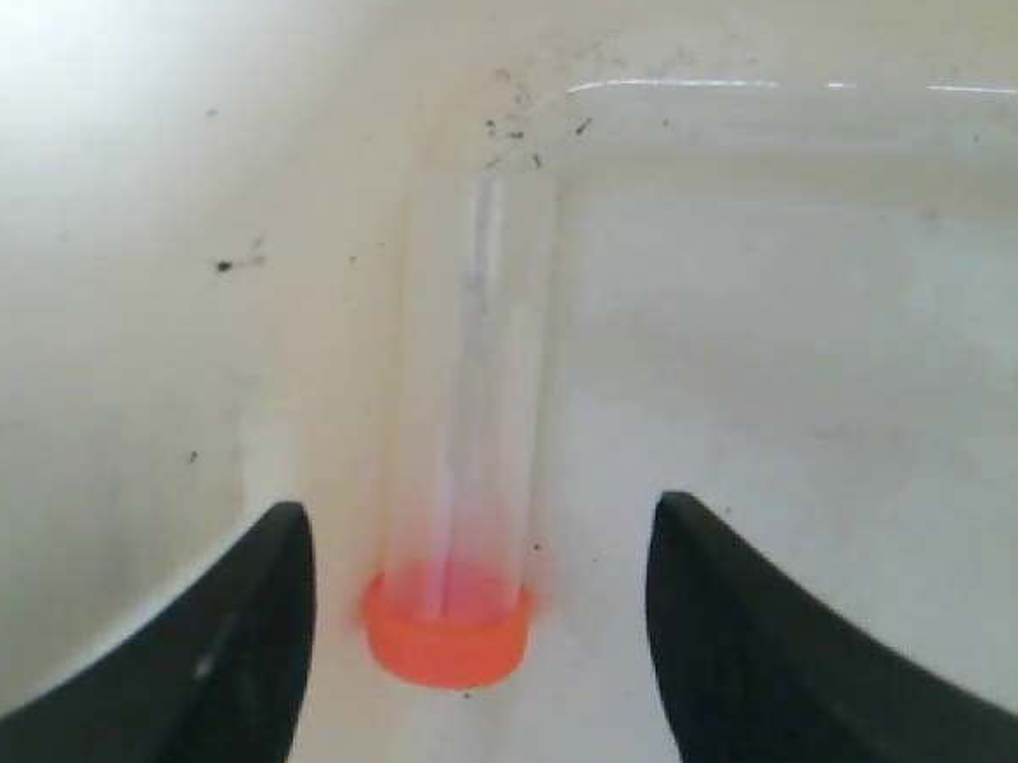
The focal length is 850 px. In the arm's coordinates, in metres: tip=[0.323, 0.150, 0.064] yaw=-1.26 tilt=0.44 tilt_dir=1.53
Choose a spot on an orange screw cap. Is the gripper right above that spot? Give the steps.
Orange screw cap: at (446, 626)
Spot straight below the gripper: (593, 429)
Error right in the picture ≈ -0.023 m
Error up in the picture ≈ -0.039 m
Picture right, in the arm's axes = (cos(yaw), sin(yaw)) = (cos(-1.26), sin(-1.26)) = (0.306, -0.952)
Picture up, in the arm's axes = (-sin(yaw), cos(yaw)) = (0.952, 0.306)
Move = error right * picture right + error up * picture up = -0.023 * (0.306, -0.952) + (-0.039) * (0.952, 0.306) = (-0.044, 0.010) m
New position = tip + move = (0.323, 0.150) + (-0.044, 0.010) = (0.279, 0.160) m
Length of the move = sqrt((-0.044)^2 + 0.010^2) = 0.045 m
Lined up (within 0.02 m)? 0.045 >= 0.02, so no
